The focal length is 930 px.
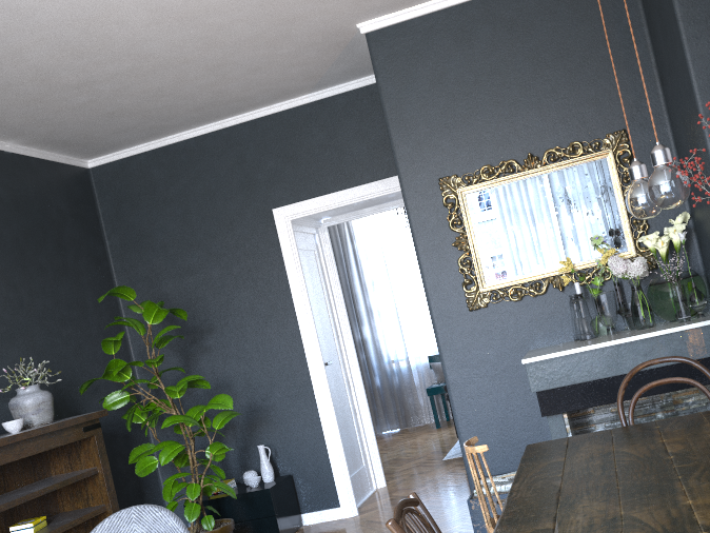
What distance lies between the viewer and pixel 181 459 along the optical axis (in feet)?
19.3

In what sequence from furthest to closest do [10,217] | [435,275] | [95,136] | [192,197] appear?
1. [192,197]
2. [95,136]
3. [10,217]
4. [435,275]

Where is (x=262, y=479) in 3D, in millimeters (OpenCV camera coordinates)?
(-669, 1548, 6701)

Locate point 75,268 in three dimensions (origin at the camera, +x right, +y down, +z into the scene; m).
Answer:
(-1.97, 0.01, 6.60)

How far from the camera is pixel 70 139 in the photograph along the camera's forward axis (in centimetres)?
643

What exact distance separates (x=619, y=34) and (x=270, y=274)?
295 centimetres

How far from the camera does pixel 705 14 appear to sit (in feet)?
13.0

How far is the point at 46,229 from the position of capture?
6375 millimetres

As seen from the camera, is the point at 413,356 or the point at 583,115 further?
the point at 413,356

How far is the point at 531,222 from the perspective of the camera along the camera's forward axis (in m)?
5.19

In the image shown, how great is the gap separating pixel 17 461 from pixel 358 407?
2.93 meters

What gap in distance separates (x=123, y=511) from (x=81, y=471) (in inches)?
77.4

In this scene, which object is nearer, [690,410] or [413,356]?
[690,410]

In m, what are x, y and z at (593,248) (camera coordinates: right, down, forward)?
(1.30, -0.10, 5.11)

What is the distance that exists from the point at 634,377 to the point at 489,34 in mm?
2076

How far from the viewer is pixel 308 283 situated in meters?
7.09

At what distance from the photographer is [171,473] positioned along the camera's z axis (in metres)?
6.97

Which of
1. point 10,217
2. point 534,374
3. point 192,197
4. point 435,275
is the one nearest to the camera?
point 534,374

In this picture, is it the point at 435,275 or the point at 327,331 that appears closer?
the point at 435,275

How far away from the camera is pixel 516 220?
5206mm

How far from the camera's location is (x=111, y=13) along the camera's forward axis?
14.6ft

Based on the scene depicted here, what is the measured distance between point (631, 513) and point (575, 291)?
302 cm

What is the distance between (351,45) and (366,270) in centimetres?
568
